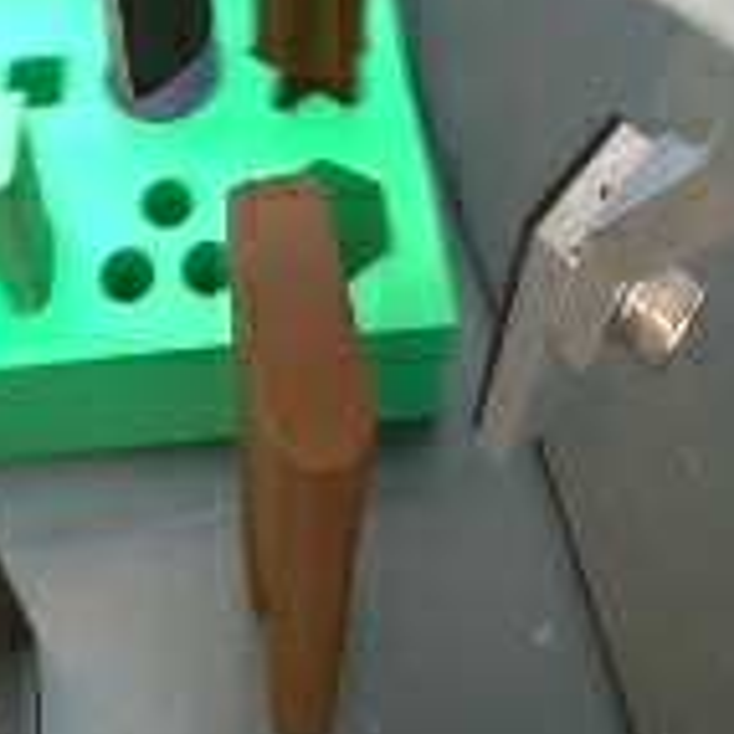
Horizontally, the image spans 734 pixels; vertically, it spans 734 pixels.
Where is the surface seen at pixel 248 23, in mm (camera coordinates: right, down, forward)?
(-56, -123, 377)

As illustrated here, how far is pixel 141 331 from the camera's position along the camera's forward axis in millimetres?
294

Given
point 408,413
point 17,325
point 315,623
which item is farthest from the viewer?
point 408,413

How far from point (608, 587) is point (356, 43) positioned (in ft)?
0.630

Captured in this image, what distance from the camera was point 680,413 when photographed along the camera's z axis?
11.94 inches

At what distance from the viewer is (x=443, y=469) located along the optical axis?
339mm

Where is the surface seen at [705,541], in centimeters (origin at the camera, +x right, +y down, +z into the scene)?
(11.6, 4.5, 28.8)

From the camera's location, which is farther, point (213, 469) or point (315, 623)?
point (213, 469)

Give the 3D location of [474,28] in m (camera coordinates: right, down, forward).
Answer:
(0.054, -0.129, 0.411)

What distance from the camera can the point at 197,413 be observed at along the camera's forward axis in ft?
1.047

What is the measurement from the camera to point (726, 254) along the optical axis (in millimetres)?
303

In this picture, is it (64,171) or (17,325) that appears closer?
(17,325)

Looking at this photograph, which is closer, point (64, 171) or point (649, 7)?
point (64, 171)

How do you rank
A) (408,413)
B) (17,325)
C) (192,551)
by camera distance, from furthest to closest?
(408,413), (192,551), (17,325)

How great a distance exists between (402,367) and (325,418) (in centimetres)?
15.6

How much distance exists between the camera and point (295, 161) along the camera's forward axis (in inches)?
13.33

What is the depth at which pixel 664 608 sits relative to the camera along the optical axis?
11.52 inches

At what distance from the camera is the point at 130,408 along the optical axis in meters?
0.309

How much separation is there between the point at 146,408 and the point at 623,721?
199 mm

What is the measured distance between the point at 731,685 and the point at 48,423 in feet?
0.834

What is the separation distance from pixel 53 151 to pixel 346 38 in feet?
0.425

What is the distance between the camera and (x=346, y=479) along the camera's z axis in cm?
16.5

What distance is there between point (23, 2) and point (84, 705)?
25.1 centimetres
